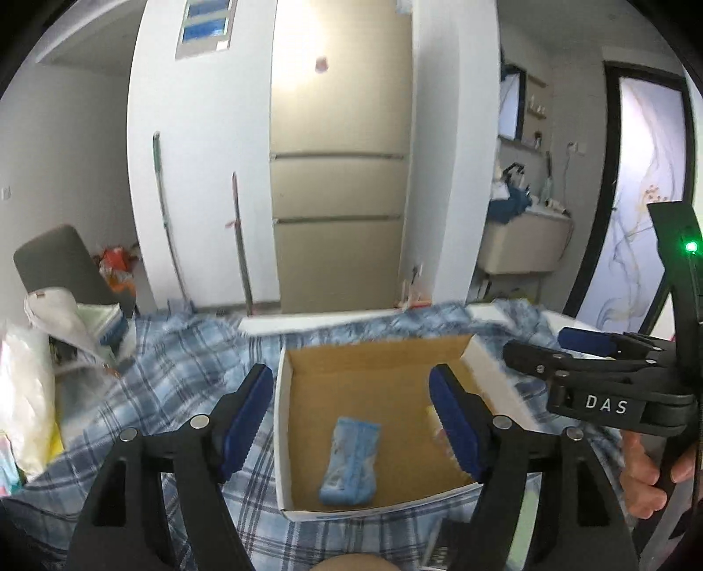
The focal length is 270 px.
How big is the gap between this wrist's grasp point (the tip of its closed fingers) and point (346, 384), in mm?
180

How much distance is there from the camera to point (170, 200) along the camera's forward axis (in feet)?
3.96

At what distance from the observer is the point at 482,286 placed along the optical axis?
1892 mm

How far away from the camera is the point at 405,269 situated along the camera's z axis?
1.70 metres

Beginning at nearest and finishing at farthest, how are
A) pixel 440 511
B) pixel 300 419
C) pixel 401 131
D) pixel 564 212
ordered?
pixel 440 511 → pixel 300 419 → pixel 401 131 → pixel 564 212

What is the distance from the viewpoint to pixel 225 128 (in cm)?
109.6

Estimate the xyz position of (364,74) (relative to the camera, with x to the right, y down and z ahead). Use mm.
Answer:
(45, -790, 717)

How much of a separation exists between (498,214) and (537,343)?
111.6 centimetres

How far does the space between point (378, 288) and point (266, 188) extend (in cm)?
80.7

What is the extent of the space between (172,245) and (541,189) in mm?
2616

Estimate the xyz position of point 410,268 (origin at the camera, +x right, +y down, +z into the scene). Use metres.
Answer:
(0.362, -0.171, 1.636)

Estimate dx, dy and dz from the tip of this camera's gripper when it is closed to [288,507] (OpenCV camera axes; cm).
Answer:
(-4.6, 12.0, 1.9)

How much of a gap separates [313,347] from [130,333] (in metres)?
0.33

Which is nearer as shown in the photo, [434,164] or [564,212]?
[434,164]

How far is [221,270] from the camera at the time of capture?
149.9cm

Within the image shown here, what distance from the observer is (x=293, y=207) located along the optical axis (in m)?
0.94

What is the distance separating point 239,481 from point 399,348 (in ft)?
0.74

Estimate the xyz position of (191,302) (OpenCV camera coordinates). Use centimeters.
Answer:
(-105.0, 4.0, 155.1)

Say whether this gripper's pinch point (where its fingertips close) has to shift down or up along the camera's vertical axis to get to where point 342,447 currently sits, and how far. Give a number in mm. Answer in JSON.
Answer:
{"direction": "down", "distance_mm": 92}

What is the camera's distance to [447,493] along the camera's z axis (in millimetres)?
157

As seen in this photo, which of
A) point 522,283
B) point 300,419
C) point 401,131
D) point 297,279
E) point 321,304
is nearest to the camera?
point 300,419

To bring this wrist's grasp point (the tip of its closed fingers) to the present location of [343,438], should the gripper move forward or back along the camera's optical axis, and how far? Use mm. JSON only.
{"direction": "forward", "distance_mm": 79}

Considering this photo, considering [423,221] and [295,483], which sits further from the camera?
[423,221]

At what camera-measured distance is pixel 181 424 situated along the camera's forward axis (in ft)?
0.68

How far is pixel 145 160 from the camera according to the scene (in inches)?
40.97

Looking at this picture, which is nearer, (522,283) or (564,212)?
(564,212)

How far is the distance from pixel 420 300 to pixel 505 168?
1132 mm
